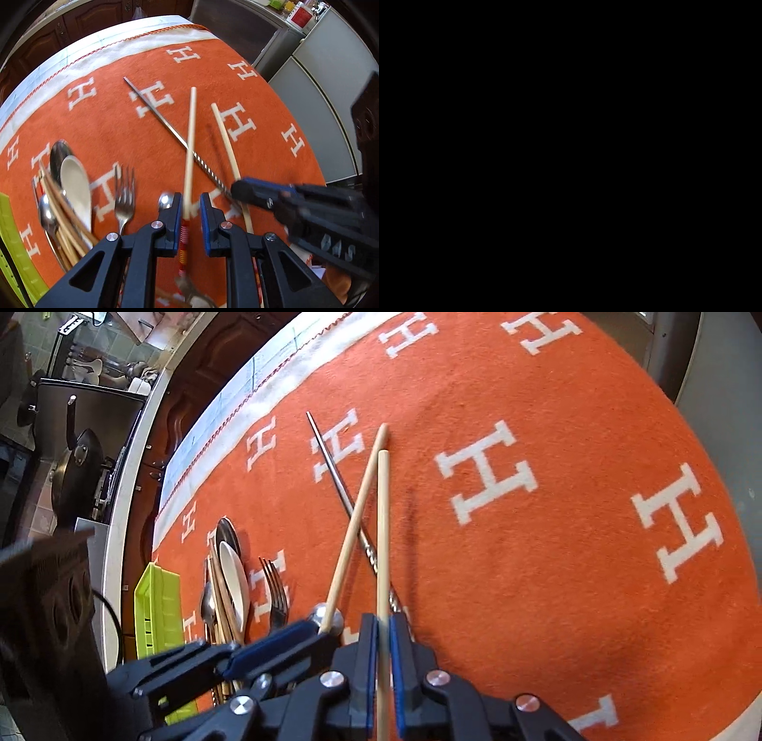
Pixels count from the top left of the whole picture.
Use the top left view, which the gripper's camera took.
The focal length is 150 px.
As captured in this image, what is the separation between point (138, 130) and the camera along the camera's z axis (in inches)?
5.92

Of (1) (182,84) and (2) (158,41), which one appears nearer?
(1) (182,84)

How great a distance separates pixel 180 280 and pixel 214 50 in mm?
360

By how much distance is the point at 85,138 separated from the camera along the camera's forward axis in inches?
5.37

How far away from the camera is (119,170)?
5.35 inches

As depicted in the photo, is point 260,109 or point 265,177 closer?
point 265,177

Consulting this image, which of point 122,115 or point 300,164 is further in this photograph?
point 300,164

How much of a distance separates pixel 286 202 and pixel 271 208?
0.018 metres

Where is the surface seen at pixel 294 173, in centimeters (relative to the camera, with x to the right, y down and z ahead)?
(15.6, 1.9, 17.4)

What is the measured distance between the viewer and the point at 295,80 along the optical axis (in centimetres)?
39.3

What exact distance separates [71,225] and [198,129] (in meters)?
0.178

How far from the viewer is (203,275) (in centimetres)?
12.1

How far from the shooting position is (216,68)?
0.658 feet

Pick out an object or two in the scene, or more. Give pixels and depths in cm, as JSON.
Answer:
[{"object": "small steel spoon", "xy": [164, 202], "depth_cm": 13.5}, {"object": "steel fork", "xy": [123, 197], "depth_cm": 12.9}, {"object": "twisted grip", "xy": [205, 167], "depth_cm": 14.9}, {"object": "white ceramic soup spoon", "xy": [75, 185], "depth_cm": 10.8}]

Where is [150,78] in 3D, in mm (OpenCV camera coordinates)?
(-52, -113, 172)

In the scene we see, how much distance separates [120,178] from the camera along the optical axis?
13.4 centimetres

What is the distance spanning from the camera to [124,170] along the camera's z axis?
5.39 inches

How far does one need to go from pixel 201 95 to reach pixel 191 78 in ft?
0.113
